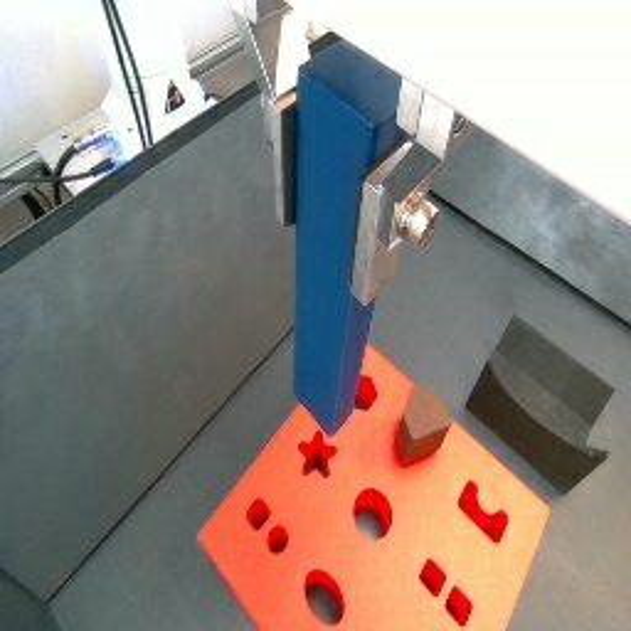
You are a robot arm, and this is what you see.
Tell me the distance from the camera to the board at [383, 563]. 33.3 cm
Tell me the distance from the viewpoint to the point at [227, 491]. 41.2 cm
Tell me the distance from the viewpoint to the point at [166, 504]. 40.6 cm
Camera-to-point at [553, 417] range? 44.3 cm
distance camera the point at [563, 292] 54.3 cm
Compute the norm of the vector from the point at [452, 383] to the board at [383, 563]. 20.6 cm
Can you tell how far the point at [452, 383] is from the camera? 47.4 cm
